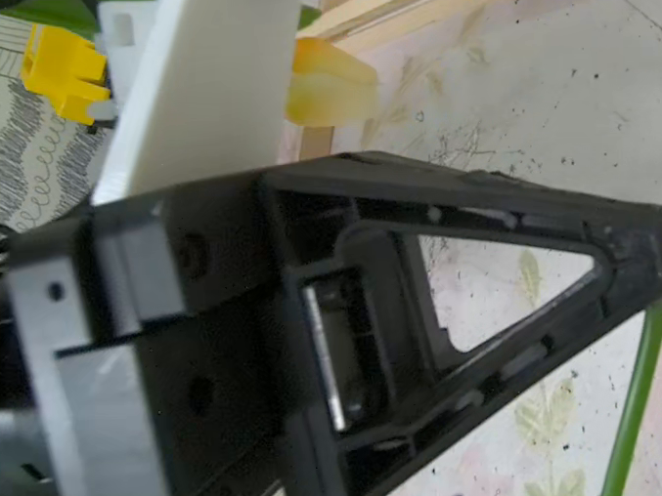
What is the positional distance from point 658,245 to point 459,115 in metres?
0.284

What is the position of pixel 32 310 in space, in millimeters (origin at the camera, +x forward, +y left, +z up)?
(127, 43, -8)

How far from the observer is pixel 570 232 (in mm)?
126

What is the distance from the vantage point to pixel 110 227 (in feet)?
0.406

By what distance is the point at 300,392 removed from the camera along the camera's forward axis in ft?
0.462

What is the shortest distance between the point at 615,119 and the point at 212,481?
0.222m

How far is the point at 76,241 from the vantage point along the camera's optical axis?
0.407 feet

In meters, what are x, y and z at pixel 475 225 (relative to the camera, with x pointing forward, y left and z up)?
(0.131, -0.029, 0.004)

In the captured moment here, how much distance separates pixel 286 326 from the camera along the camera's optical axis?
139mm

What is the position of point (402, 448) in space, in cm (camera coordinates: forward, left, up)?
(14.1, -1.6, -3.7)

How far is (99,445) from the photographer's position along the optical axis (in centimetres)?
12.6

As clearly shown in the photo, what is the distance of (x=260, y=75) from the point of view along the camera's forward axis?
16.1 centimetres

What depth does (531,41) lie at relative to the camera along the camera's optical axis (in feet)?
1.110

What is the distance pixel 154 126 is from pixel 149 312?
0.038 m

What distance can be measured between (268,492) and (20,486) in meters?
0.060

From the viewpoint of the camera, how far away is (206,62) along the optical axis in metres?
0.149

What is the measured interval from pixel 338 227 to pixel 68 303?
44 mm
